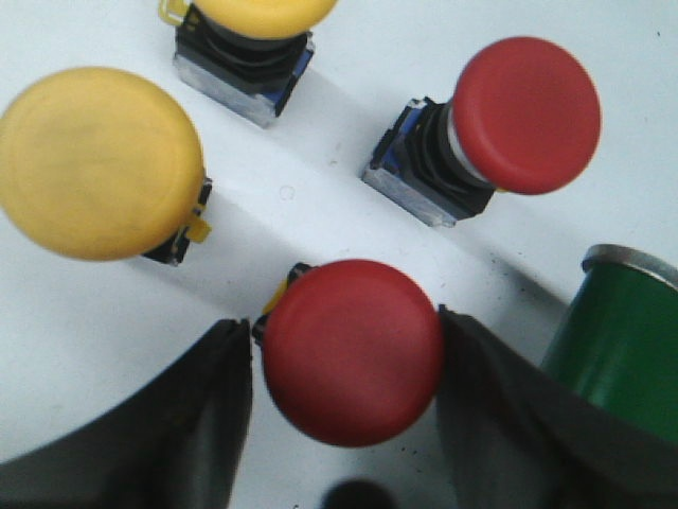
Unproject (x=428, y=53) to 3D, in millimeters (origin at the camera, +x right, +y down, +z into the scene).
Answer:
(34, -69, 203)

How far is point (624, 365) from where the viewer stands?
130 mm

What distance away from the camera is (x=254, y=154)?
7.21 inches

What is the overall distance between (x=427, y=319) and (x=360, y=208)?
0.08 m

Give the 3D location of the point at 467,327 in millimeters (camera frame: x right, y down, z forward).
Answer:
(28, 21, 112)

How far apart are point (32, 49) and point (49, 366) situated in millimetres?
102

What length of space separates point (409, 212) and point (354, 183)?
24mm

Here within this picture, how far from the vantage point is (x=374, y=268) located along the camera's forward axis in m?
0.12

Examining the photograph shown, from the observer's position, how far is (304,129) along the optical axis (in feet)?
0.62

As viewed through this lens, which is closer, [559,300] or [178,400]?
[178,400]

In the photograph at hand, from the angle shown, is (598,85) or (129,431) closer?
(129,431)

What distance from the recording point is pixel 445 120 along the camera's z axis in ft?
0.45

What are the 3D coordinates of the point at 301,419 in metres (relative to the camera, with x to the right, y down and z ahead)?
(-0.008, 0.038, 0.106)

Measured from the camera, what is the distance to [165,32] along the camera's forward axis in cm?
18.0

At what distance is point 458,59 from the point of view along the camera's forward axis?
0.20 metres

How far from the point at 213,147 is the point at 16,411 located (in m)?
0.10

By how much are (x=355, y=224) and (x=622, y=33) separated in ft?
0.48

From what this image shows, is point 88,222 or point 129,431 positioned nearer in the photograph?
point 129,431

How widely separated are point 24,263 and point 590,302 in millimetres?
167

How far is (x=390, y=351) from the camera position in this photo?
0.11 meters

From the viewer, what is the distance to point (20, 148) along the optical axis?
0.10m

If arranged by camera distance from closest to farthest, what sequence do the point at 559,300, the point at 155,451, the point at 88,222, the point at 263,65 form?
1. the point at 155,451
2. the point at 88,222
3. the point at 263,65
4. the point at 559,300

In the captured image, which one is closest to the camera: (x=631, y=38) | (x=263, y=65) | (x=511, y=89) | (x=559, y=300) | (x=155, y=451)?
(x=155, y=451)
